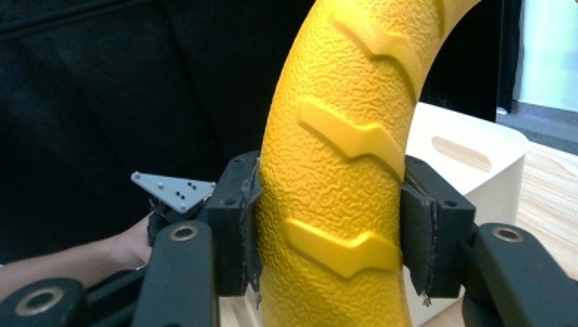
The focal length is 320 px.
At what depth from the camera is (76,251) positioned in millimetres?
457

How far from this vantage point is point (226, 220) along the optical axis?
0.074m

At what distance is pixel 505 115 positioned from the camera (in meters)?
1.739

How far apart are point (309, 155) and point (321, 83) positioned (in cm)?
1.8

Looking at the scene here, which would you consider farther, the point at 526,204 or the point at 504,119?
the point at 504,119

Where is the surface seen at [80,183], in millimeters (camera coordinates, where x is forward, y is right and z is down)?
(1249, -793, 76)

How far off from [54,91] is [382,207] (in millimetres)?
1317

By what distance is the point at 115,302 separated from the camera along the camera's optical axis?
0.065 m

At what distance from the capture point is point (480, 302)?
0.221 feet

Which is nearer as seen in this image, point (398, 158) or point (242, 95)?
point (398, 158)

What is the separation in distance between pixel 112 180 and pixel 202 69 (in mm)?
564

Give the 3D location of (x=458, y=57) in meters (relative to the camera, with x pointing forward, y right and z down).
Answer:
(1.359, 0.732, -0.459)

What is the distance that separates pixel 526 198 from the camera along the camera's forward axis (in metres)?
0.409

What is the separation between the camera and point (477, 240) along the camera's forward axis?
6.9 centimetres

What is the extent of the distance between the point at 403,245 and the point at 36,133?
4.523 feet

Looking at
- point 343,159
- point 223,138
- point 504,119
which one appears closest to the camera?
point 343,159

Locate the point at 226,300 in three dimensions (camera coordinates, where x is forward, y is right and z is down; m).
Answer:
(0.403, -0.077, 0.170)

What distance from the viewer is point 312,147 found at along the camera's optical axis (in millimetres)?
78

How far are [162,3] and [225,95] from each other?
0.391 metres

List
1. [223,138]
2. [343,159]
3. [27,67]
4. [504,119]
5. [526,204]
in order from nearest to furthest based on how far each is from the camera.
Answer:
[343,159] → [526,204] → [27,67] → [223,138] → [504,119]

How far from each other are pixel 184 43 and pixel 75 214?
0.800m

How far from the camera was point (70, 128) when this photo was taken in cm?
115.5

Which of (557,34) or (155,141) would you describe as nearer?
(155,141)
